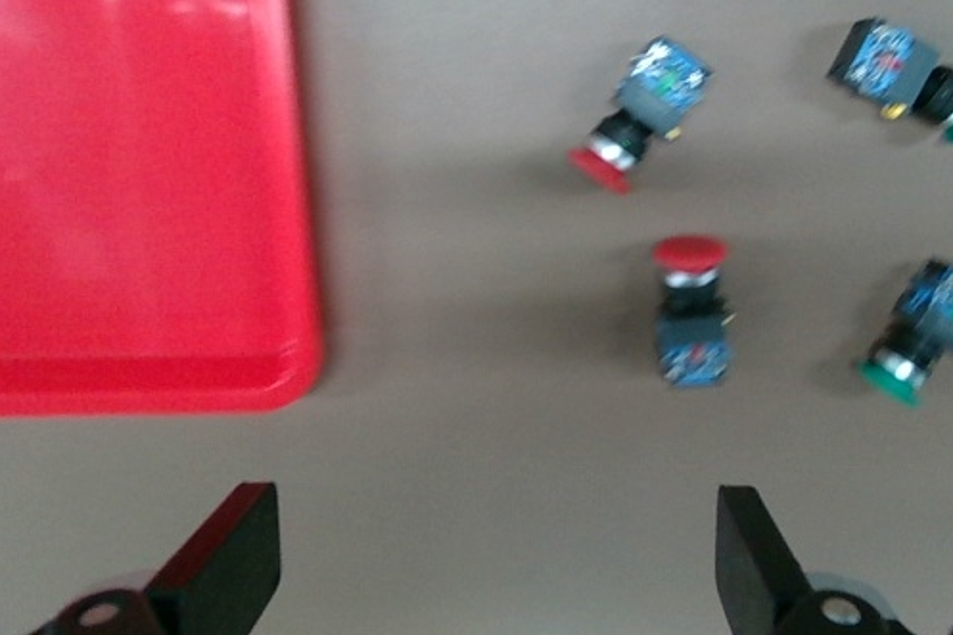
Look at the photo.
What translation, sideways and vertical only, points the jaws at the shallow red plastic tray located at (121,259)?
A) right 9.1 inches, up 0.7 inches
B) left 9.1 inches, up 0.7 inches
B)
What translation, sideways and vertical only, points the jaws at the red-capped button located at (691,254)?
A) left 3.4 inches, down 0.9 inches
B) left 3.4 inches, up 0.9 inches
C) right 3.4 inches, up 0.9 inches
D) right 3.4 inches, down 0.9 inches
C)
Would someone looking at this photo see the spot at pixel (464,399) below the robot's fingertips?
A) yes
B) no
B)
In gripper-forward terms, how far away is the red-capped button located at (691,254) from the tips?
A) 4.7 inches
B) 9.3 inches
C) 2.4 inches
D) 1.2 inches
B)
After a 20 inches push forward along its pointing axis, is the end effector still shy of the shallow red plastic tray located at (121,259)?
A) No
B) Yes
A)
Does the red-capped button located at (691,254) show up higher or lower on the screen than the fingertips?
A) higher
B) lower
A)
